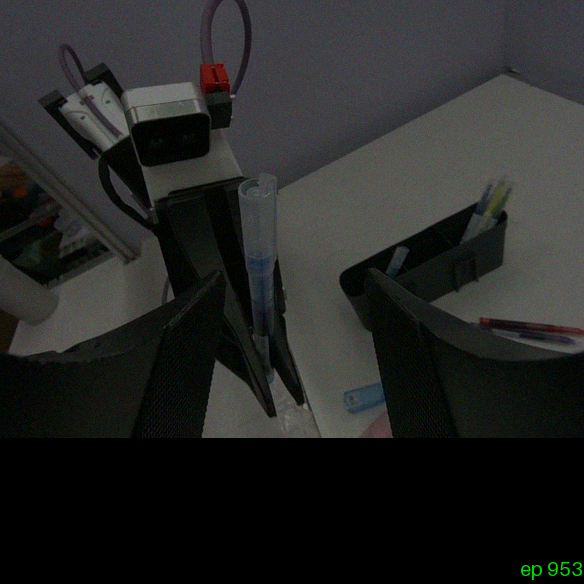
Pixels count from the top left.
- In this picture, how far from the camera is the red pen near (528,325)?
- approximately 45.4 centimeters
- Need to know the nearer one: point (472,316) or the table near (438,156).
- point (472,316)
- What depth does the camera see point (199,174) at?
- approximately 21.9 centimeters
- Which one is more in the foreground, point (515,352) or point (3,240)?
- point (515,352)
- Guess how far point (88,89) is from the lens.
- approximately 41.9 centimeters
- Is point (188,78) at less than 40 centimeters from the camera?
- no
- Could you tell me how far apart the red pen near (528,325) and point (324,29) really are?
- approximately 62.6 centimeters
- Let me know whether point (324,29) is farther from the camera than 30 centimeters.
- yes
